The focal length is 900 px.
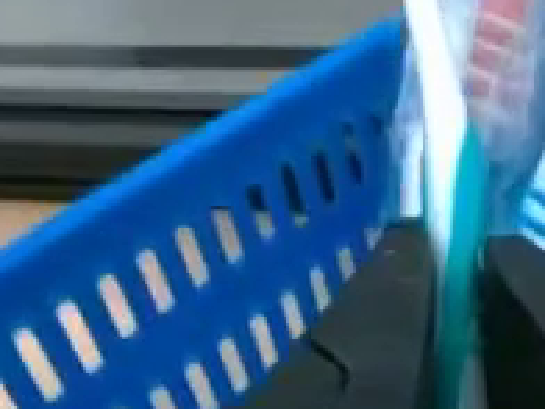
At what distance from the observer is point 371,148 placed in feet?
0.531

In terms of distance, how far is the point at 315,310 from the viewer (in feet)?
0.548

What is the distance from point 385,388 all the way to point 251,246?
0.089 meters

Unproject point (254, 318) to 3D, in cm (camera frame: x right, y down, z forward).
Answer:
(-0.3, 2.0, 16.5)

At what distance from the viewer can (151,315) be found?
148mm

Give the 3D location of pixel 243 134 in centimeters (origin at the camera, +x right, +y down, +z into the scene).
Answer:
(-0.4, -1.1, 14.7)

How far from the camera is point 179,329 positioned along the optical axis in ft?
0.500

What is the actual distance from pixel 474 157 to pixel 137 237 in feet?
0.185

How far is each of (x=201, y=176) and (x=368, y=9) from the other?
1.614 meters

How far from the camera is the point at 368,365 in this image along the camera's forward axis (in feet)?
0.233

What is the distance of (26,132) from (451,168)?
139 millimetres

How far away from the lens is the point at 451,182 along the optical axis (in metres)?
0.108

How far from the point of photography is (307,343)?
76 millimetres

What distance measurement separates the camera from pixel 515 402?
0.084m

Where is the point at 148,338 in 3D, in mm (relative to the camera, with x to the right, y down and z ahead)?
(-19, 21, 149)

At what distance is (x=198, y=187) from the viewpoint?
0.145 metres

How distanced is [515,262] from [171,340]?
2.93 inches
